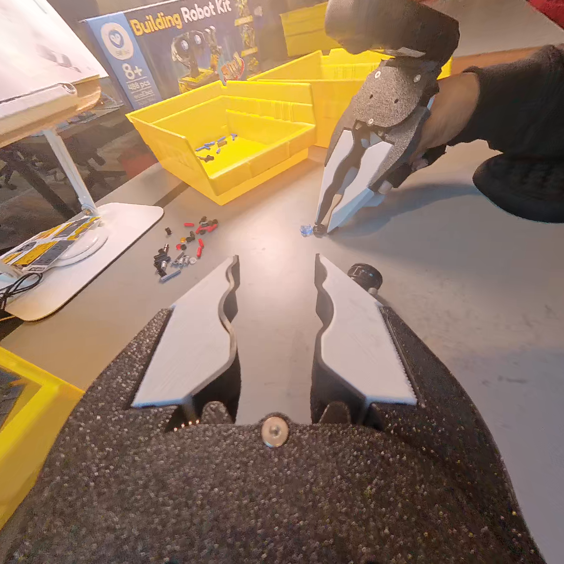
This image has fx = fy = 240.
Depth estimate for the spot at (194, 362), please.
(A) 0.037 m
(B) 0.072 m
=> B
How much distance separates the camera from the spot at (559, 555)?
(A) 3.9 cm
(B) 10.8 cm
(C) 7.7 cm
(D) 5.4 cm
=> B
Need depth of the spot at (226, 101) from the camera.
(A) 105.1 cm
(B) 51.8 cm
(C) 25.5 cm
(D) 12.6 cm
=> B
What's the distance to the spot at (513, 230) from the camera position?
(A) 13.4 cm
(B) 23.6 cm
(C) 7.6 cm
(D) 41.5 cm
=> B
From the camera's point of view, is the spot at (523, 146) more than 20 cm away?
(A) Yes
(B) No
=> A
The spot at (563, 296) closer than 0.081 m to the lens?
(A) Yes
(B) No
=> B
